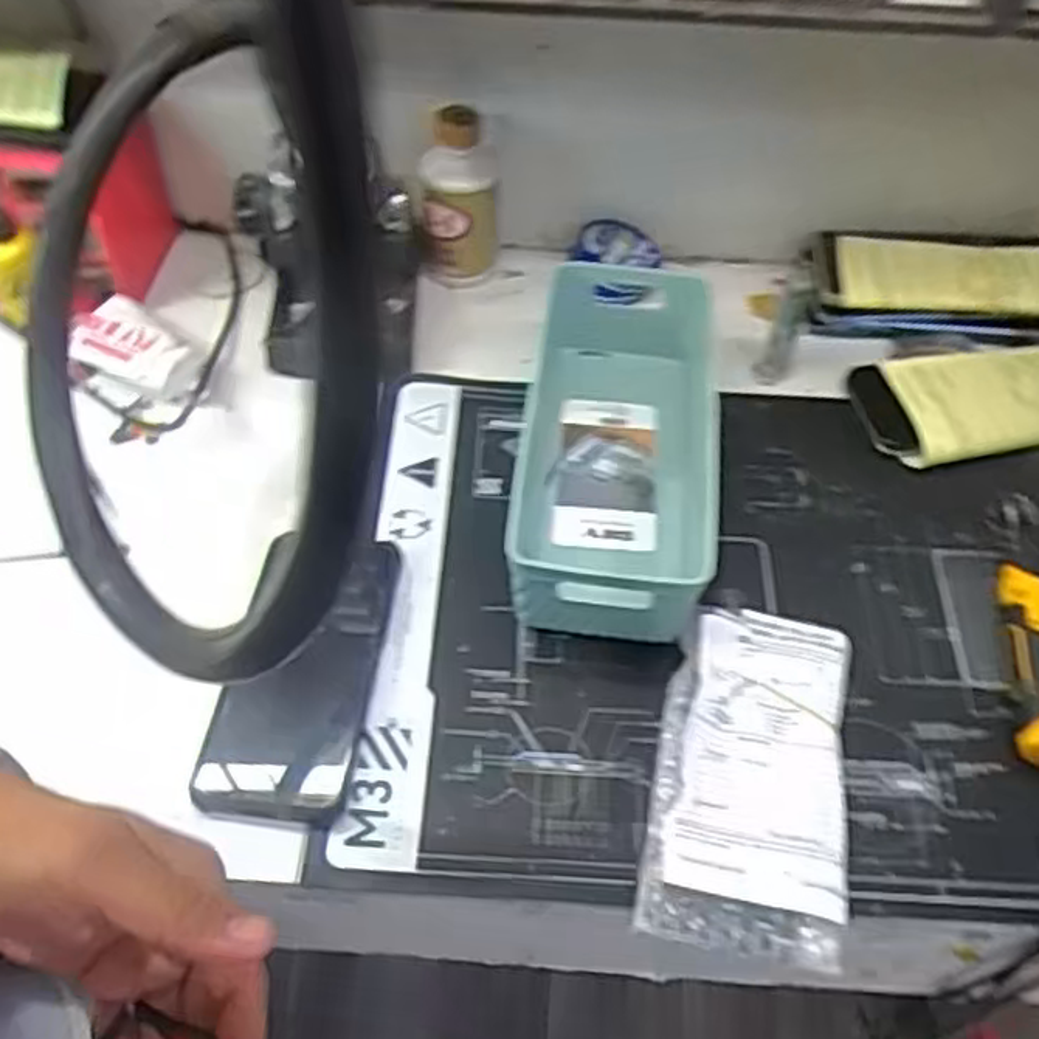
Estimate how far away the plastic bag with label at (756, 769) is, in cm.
49.9
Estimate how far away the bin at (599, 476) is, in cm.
60.8
